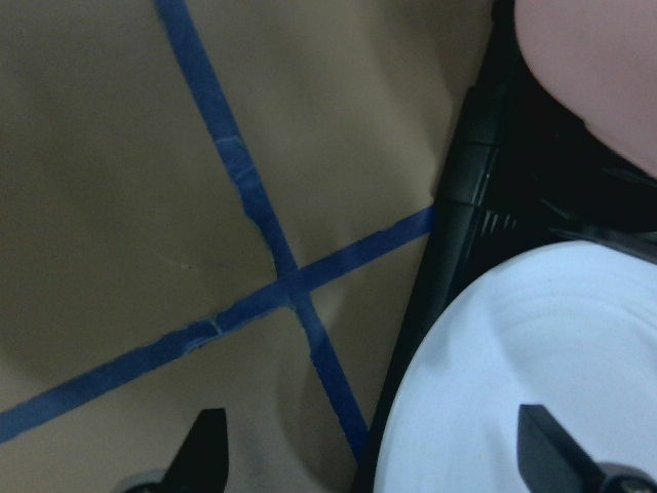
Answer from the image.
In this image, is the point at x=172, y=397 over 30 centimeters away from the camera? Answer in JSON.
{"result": false}
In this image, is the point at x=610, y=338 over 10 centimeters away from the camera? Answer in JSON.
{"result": true}
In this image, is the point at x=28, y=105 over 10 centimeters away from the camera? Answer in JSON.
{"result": true}
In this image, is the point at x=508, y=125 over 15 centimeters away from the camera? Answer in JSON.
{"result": true}
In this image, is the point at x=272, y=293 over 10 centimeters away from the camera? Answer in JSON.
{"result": true}
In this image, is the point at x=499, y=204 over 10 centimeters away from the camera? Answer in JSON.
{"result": true}
